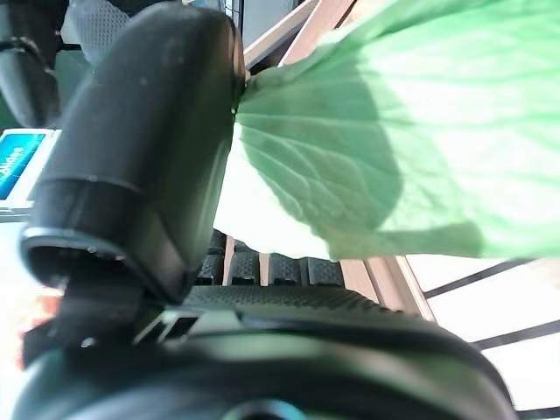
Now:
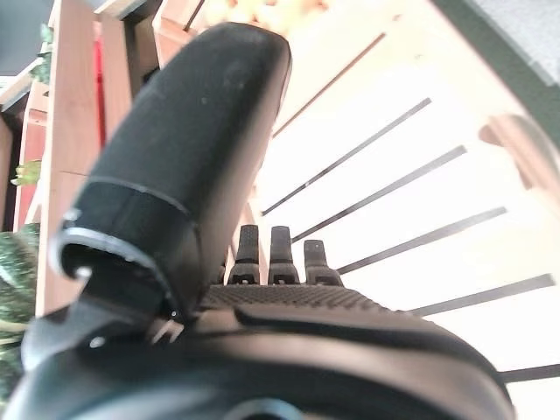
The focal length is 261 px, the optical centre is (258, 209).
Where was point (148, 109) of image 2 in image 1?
moved
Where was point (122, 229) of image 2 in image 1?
on the gripper
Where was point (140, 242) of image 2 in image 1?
on the gripper
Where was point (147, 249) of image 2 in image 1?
on the gripper
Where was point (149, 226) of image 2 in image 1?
on the gripper
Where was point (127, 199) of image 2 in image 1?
on the gripper
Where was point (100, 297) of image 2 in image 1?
on the gripper
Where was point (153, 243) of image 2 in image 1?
on the gripper
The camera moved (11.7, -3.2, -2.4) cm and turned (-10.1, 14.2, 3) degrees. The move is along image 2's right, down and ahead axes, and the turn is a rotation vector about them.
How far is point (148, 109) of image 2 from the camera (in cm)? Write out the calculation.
Match in image 1: it moved, so can't triangulate
Depth: about 6.3 cm
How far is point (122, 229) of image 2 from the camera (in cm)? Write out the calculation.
Match in image 1: it moves with the camera, so can't triangulate
Depth: about 5.0 cm
